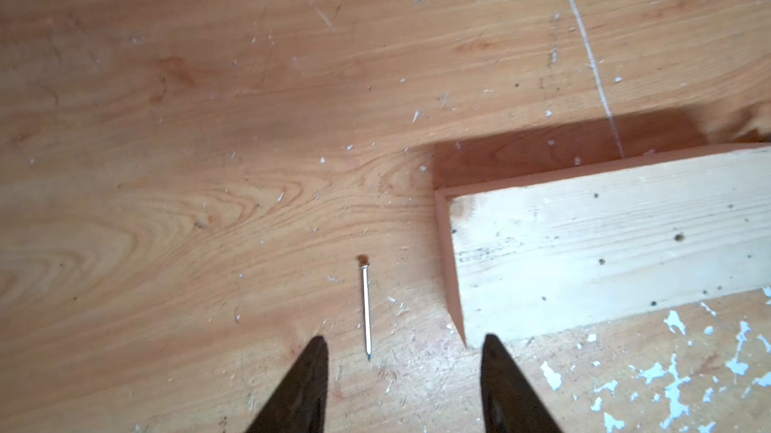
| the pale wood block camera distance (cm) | 18 |
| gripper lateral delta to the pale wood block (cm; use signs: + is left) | -10 |
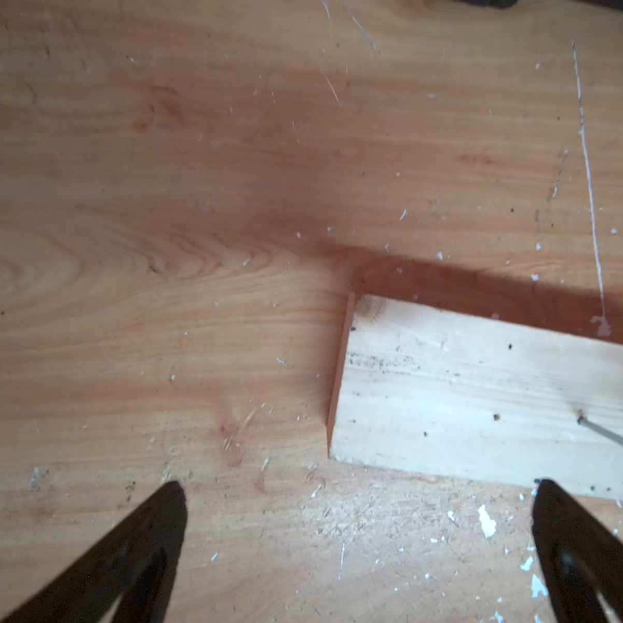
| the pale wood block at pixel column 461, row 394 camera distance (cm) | 18 |
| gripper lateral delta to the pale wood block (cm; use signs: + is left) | -5 |
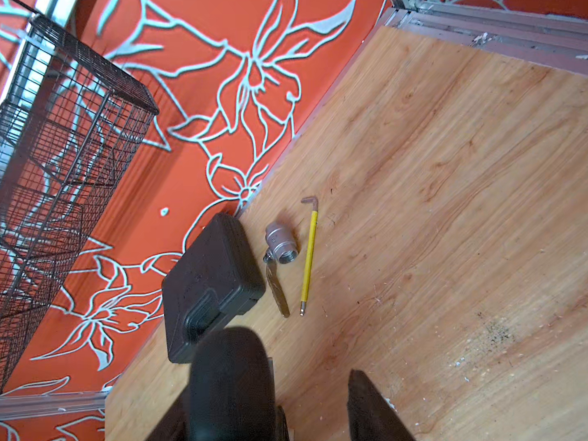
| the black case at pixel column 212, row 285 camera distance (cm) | 51 |
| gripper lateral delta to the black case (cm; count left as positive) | 13 |
